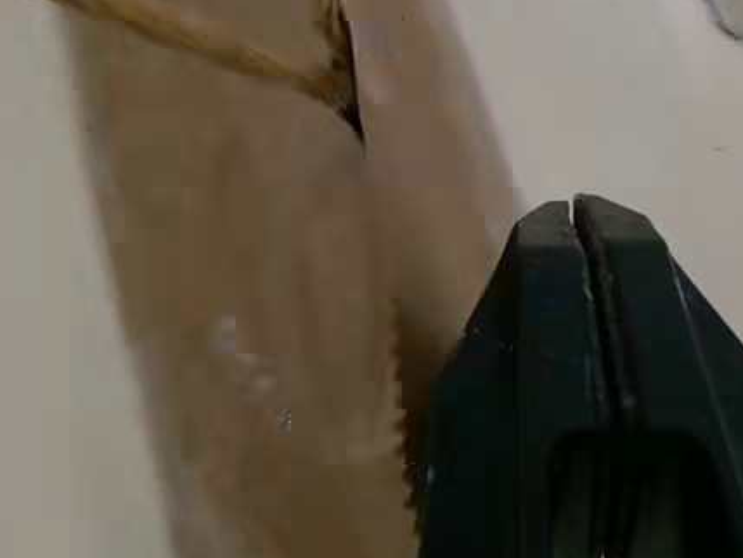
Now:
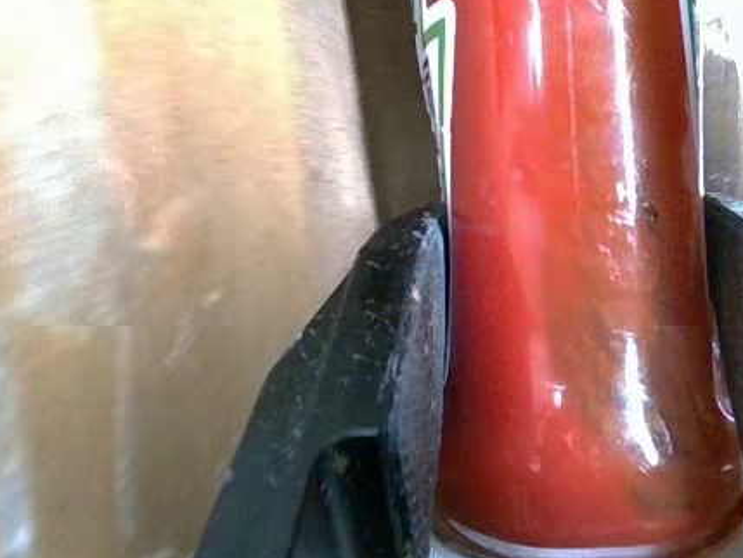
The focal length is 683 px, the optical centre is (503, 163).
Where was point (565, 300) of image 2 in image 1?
out of view
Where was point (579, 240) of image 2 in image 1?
out of view
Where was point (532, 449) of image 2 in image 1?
out of view
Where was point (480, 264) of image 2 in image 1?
out of view
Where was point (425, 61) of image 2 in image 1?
out of view
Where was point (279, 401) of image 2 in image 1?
on the gripper
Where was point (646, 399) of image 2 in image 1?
out of view
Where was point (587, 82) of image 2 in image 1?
out of view
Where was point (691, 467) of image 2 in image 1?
out of view
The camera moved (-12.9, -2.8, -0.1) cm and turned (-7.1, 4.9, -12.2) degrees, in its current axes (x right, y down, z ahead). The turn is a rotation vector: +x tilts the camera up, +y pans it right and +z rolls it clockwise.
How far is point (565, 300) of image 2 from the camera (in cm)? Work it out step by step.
Same point in image 1: out of view, so can't triangulate
Depth ≈ 8.6 cm
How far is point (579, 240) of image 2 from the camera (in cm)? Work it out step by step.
Same point in image 1: out of view, so can't triangulate
Depth ≈ 8.7 cm
